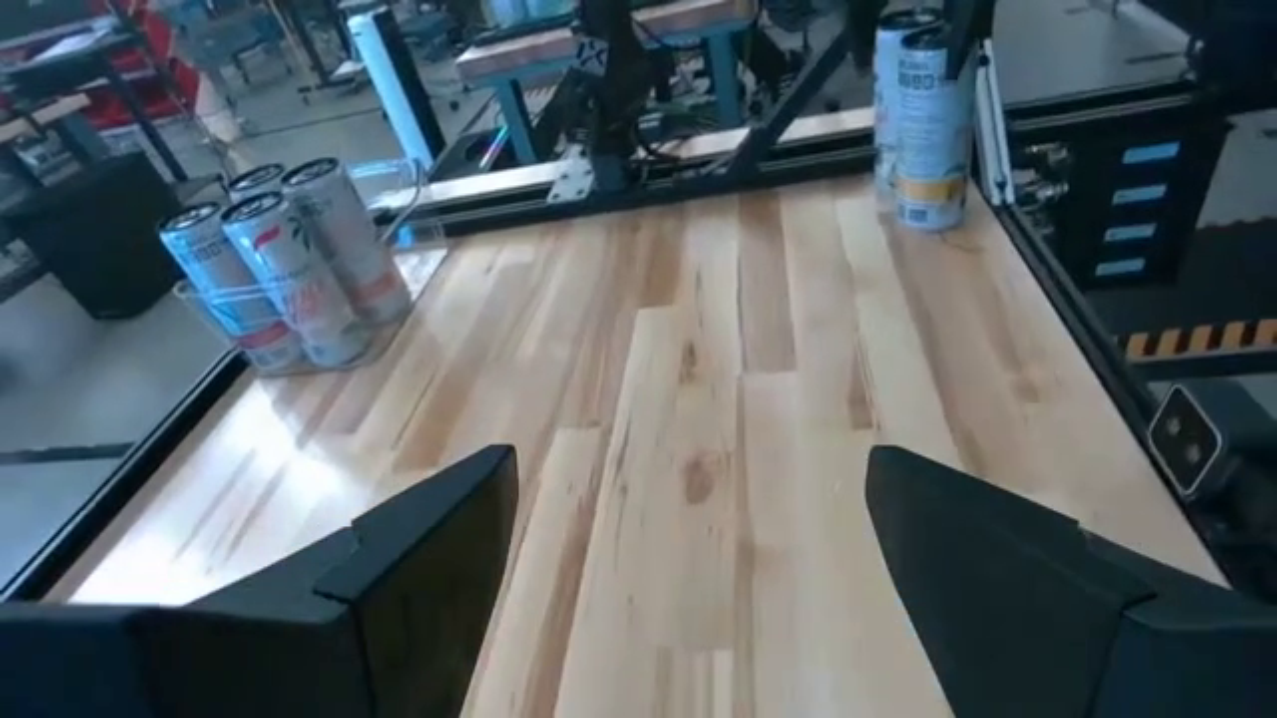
Find the distance between the white can at pixel (260, 180) and the soda can at pixel (264, 230). [inches]
about 3.9 inches
How much does the soda can at pixel (264, 230) measure along its longest side (inches)?
about 6.3 inches
Is the breadth of the soda can at pixel (264, 230) smaller than 3 inches? (Y/N)
Y
Distance of the white can at pixel (260, 180) from the lens (inches)?
about 23.5 inches
